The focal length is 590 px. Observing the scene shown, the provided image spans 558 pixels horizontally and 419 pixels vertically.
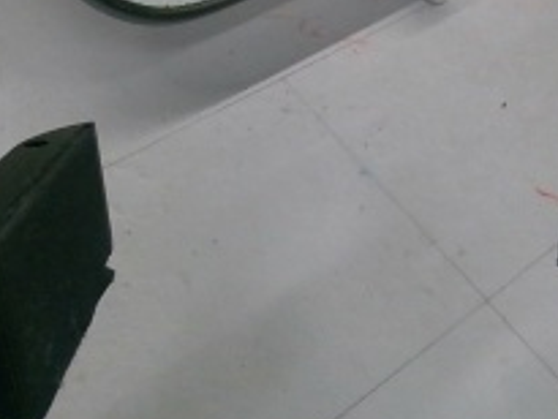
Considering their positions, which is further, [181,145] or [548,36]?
[548,36]

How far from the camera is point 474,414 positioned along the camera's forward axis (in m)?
0.139

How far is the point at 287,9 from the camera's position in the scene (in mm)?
208

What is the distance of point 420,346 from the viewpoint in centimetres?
14.7

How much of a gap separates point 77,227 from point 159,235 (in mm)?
69

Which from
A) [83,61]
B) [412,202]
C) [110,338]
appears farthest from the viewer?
[83,61]

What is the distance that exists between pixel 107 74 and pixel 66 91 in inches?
0.53

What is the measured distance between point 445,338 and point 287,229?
5.1 cm

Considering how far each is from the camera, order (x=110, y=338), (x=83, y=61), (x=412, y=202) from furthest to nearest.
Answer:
(x=83, y=61) > (x=412, y=202) > (x=110, y=338)

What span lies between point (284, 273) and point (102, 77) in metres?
0.088

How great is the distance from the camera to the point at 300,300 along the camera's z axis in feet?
0.500

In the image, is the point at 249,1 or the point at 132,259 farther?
the point at 249,1

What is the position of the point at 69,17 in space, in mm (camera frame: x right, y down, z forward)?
(-71, -65, 203)

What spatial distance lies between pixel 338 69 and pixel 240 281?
8.1 cm

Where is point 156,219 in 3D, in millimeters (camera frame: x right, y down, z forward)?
(-33, 3, 163)

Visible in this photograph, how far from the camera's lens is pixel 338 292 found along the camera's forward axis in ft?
0.505

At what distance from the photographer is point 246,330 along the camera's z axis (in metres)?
0.148

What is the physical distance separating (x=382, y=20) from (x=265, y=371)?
5.09 inches

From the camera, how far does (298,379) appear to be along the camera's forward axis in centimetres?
14.2

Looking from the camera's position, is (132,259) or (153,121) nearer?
(132,259)

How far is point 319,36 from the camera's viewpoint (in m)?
0.201

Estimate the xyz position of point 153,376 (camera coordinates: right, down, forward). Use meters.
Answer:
(-0.030, 0.040, 0.141)

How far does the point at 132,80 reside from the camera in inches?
7.42
